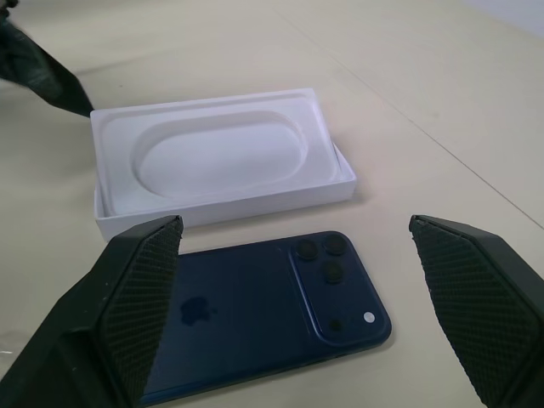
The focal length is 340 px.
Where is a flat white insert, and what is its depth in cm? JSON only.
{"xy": [221, 153], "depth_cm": 25.8}
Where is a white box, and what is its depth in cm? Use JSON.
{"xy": [239, 209], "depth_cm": 22.2}
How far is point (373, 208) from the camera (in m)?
0.23
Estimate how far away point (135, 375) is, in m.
0.07
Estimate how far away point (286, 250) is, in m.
0.20
